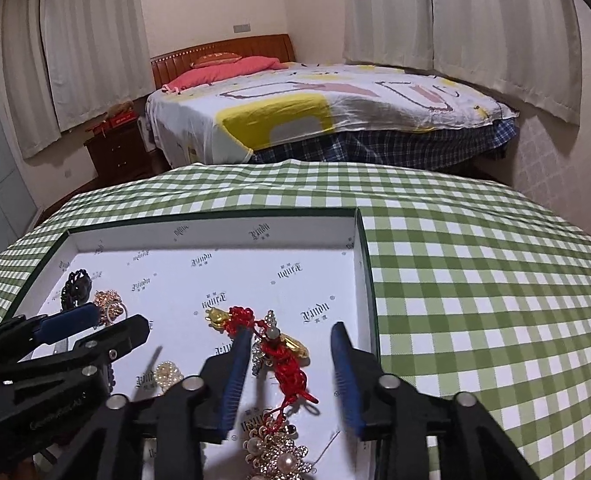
- In this picture, how far from the camera is the spot at <183, 74>?
[A] 242.1 cm
[B] 169.9 cm
- [B] 169.9 cm
- At what distance from the camera does the spot at <115, 342> appear?
[A] 10.2 cm
[B] 14.8 cm
[C] 21.5 cm
- [A] 10.2 cm
- Camera distance of the spot at <180, 72>?
[A] 64.7 cm
[B] 108.4 cm
[C] 181.5 cm
[D] 304.0 cm
- [C] 181.5 cm
- Does the camera see the spot at <299, 219> from a shorter distance than the spot at <500, 169>?
[A] No
[B] Yes
- [B] Yes
